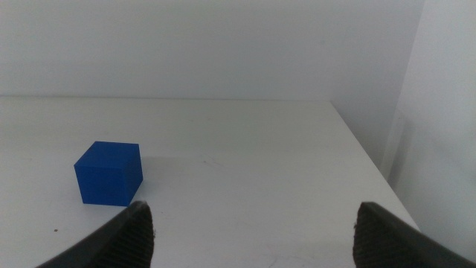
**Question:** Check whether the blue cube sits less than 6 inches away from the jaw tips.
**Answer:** no

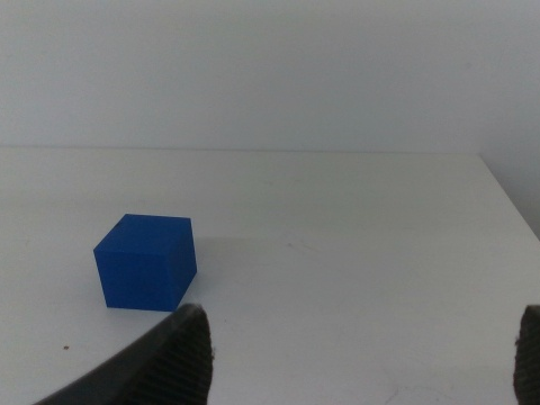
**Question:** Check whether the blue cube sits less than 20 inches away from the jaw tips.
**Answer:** yes

